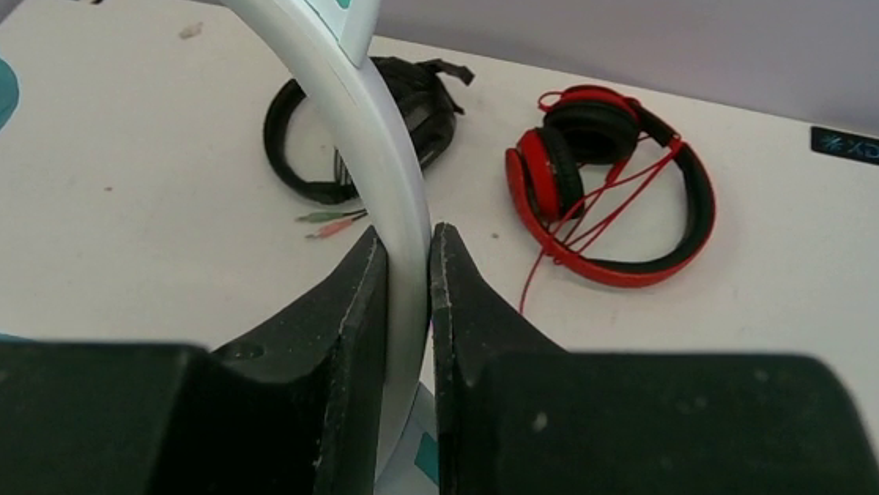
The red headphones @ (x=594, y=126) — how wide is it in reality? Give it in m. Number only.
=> 0.176
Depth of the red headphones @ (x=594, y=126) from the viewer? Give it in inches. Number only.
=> 21.6
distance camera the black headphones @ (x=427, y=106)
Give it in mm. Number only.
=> 581
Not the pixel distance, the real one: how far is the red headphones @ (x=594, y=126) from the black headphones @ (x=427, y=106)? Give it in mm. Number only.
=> 154
